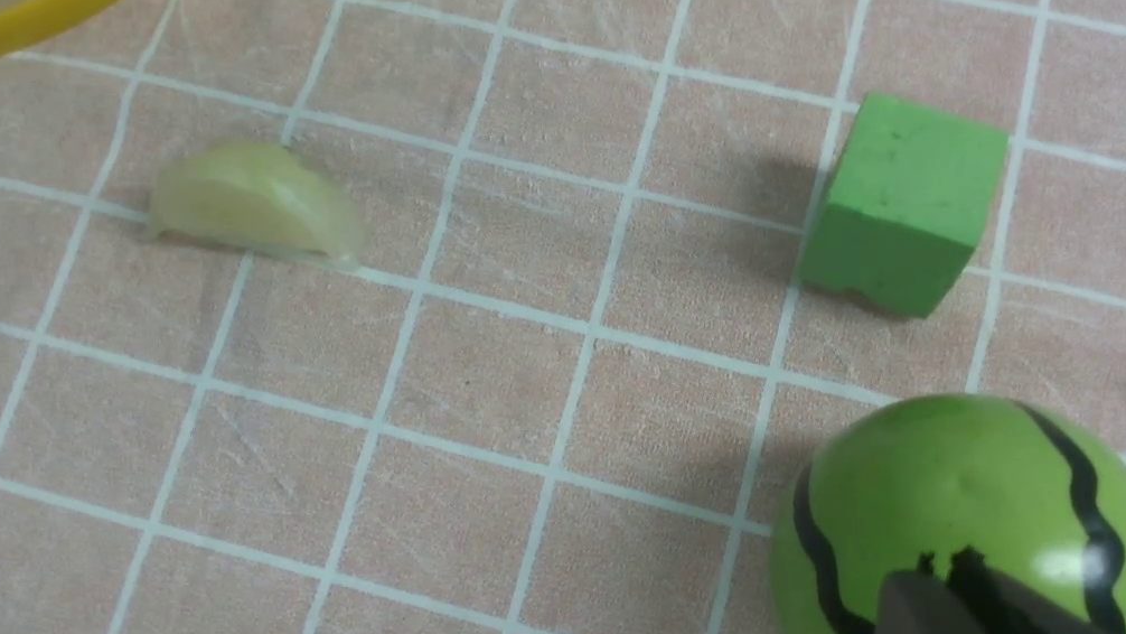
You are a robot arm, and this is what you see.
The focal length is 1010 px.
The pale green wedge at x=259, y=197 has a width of 3.0 centimetres.
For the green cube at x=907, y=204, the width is 3.5 centimetres.
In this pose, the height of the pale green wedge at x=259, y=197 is 2.7 centimetres.
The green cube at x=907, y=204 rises 3.9 centimetres from the countertop.
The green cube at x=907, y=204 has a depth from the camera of 23.0 centimetres.
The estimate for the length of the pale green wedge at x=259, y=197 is 5.2 centimetres.
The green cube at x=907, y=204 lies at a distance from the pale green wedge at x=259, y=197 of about 15.7 centimetres.
